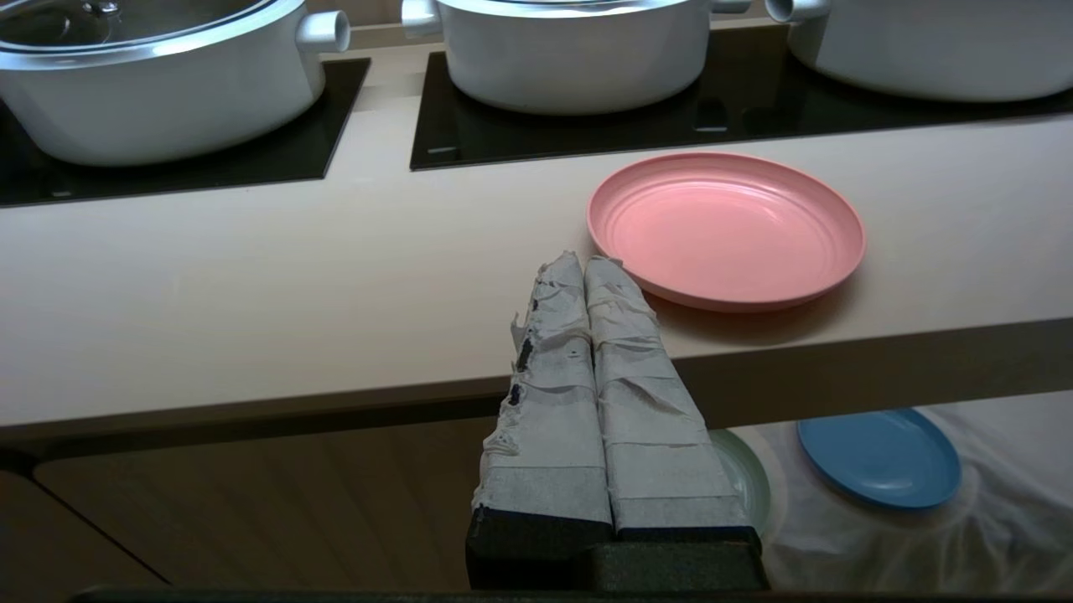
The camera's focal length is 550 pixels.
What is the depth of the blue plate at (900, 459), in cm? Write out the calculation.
True size: about 18.4 cm
Opposite edges: (817, 467), (958, 455)
Apparent size = sqrt((958 - 817)^2 + (467 - 455)^2) = 142 px
Distance from the camera = focal length * true size / apparent size = 550 * 18.4 / 142 = 71.3 cm
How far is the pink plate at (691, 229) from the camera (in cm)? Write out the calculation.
True size: about 19.0 cm
Opposite edges: (588, 223), (864, 241)
Apparent size = sqrt((864 - 588)^2 + (241 - 223)^2) = 277 px
Distance from the camera = focal length * true size / apparent size = 550 * 19.0 / 277 = 37.7 cm
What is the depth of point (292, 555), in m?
0.449
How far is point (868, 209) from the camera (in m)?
0.445
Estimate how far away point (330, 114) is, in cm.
64.0
